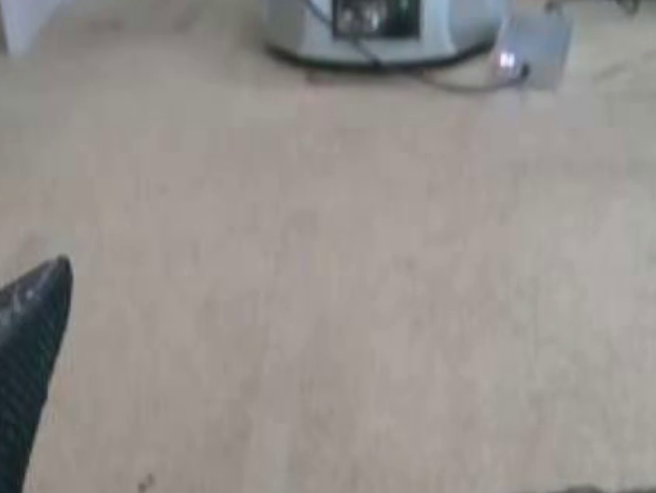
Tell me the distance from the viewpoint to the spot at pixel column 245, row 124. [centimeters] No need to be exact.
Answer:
The depth is 141 cm.
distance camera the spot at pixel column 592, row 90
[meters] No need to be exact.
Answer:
Looks like 1.49 m.
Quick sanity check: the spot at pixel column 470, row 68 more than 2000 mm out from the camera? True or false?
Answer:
false
